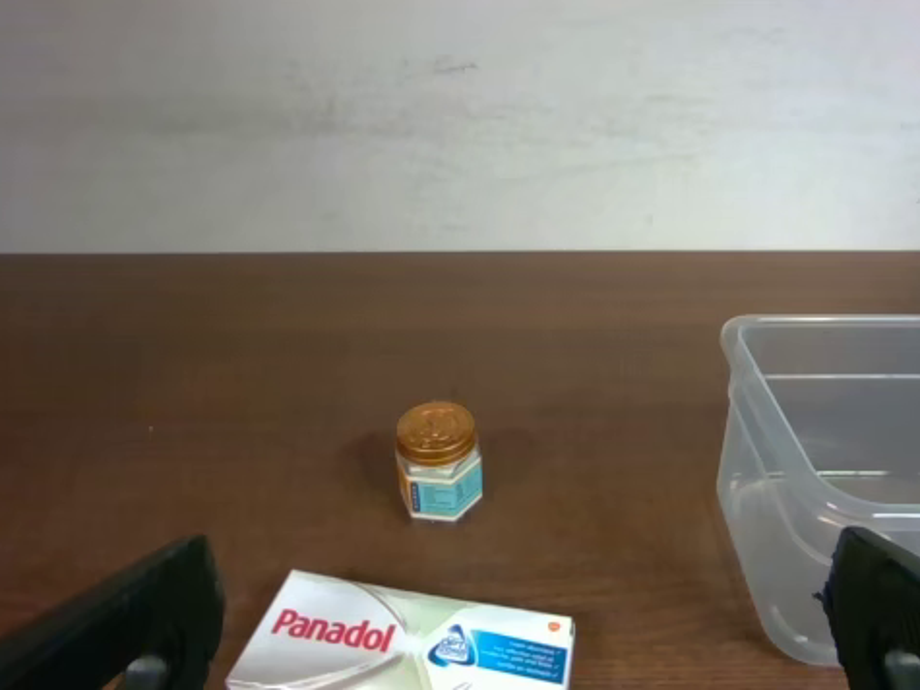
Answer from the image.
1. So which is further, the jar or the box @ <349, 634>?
the jar
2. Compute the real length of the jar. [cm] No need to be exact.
approx. 6 cm
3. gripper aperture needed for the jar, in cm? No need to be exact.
approx. 4 cm
